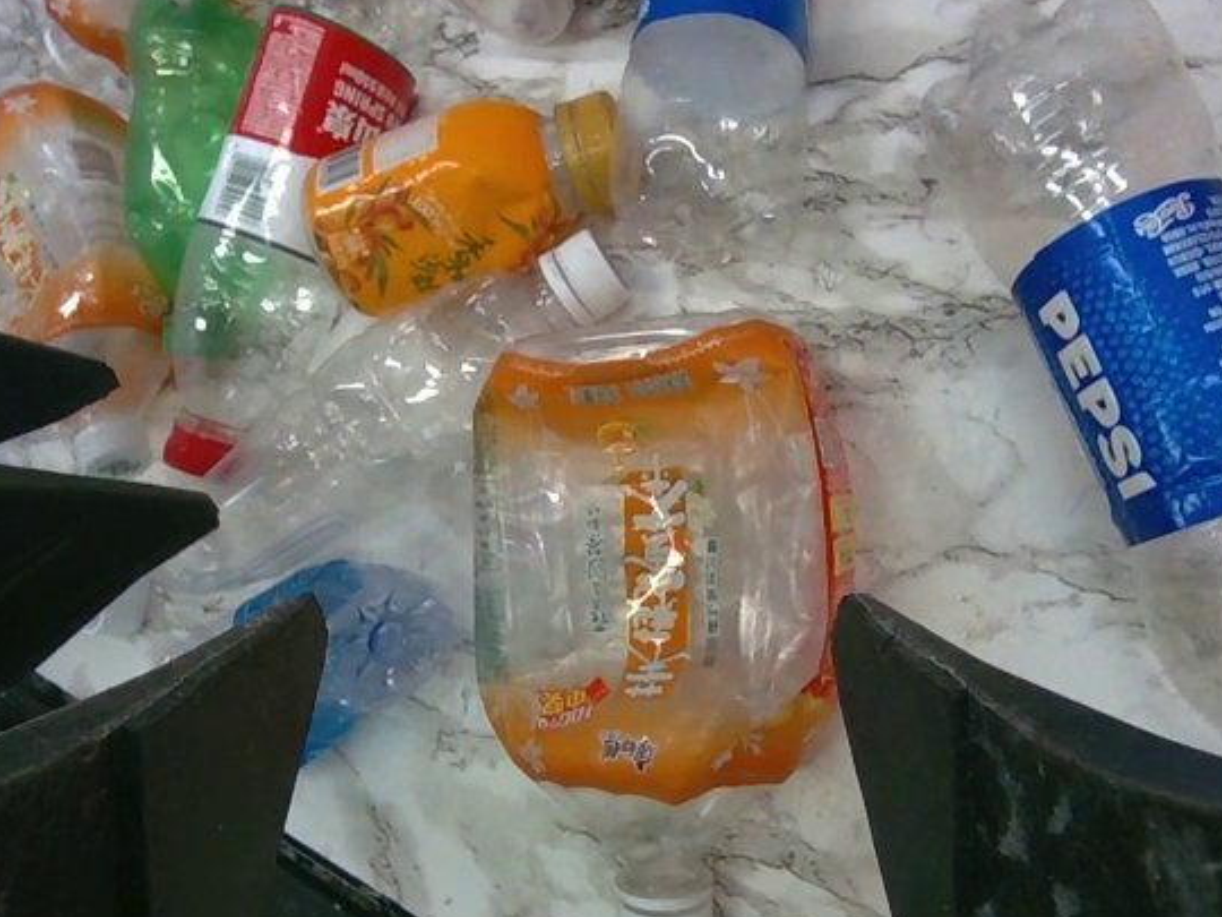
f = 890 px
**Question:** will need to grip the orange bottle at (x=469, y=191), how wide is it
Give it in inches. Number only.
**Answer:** 2.2

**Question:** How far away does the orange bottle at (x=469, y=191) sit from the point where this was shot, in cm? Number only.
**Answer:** 30.7

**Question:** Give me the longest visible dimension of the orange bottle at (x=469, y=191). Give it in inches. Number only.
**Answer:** 4.4

